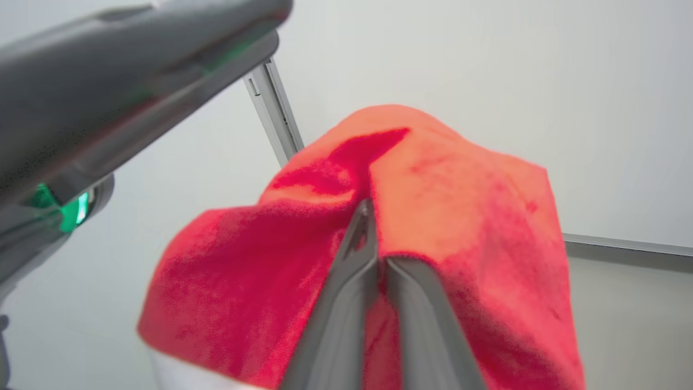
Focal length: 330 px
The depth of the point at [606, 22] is 40.9 cm.
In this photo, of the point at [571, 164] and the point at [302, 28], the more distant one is the point at [302, 28].
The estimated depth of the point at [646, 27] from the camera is 39.0 cm.
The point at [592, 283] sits 60.1 cm from the camera.
